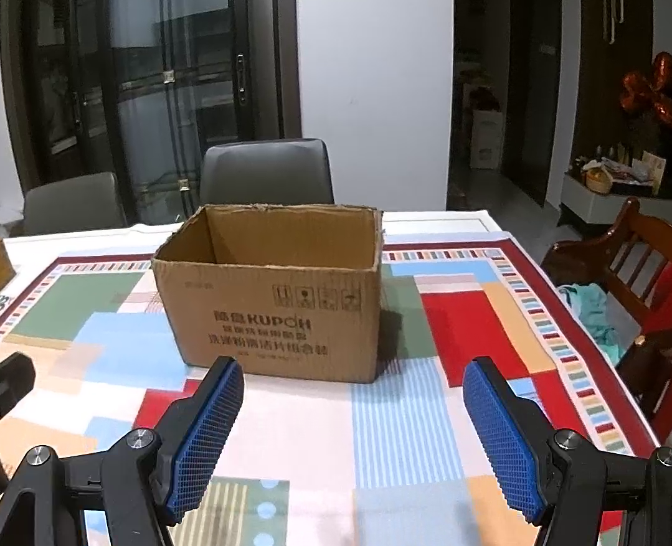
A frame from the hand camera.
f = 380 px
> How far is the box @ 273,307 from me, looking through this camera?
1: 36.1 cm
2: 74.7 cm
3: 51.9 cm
1: 36.1 cm
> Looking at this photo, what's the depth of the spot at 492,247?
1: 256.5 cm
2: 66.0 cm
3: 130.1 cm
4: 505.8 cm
2: 66.0 cm
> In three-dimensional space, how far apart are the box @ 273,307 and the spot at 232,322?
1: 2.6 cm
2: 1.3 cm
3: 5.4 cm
3: 5.4 cm
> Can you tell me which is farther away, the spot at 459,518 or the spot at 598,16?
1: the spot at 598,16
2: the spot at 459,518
1: the spot at 598,16
